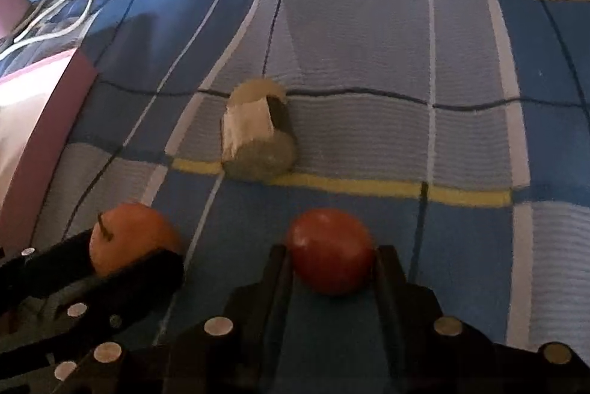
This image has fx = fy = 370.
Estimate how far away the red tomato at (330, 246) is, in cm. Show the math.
Real size ≈ 3.0 cm
Edges: (319, 208), (344, 294)
Size in the image = √((344 − 319)² + (294 − 208)²) = 90 px
Distance from the camera = focal length × real size / size in the image = 370 × 3.0 / 90 = 12.3 cm
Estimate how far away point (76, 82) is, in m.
0.219
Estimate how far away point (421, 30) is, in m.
0.200
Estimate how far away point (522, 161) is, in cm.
14.0
